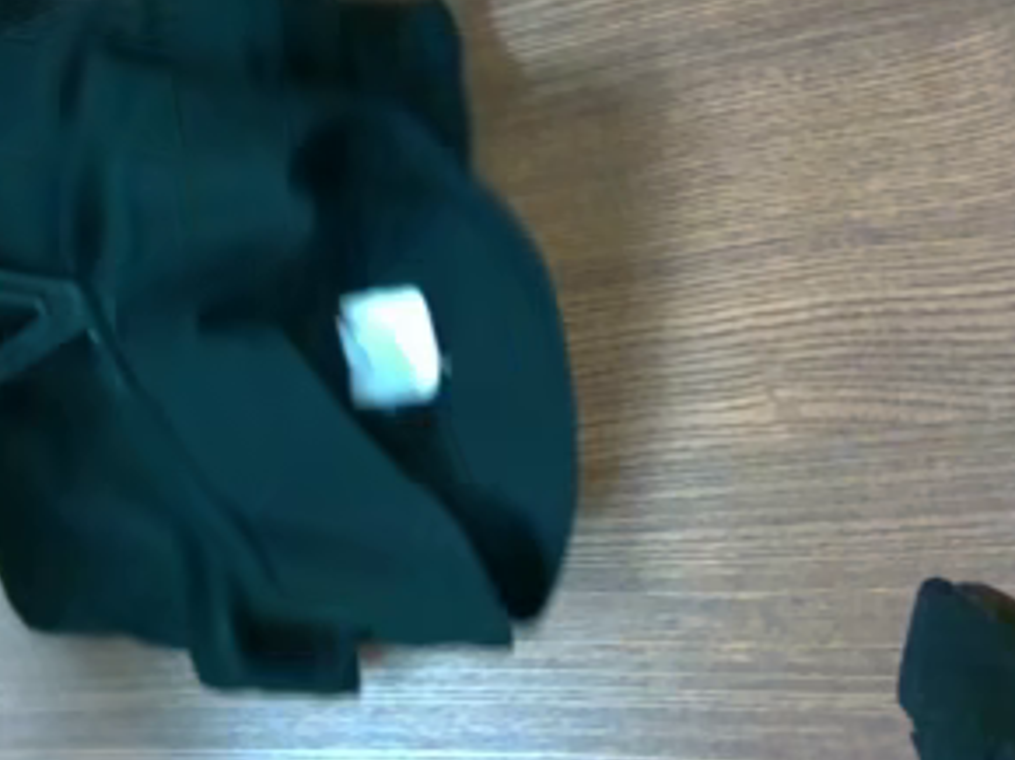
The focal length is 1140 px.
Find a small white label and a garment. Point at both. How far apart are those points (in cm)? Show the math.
Small white label: pixel (390, 351), depth ≈ 28.5 cm
Garment: pixel (197, 127), depth ≈ 26.3 cm
Difference in the image plane ≈ 7.0 cm
Depth difference = 28.5 - 26.3 = 2.2 cm
Straight-line distance = √(difference in the image plane² + depth difference²) = √(7.0² + 2.2²) = 7.3 cm
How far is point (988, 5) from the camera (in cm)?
29.2
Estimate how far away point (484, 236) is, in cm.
27.6
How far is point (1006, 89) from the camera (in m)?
0.29
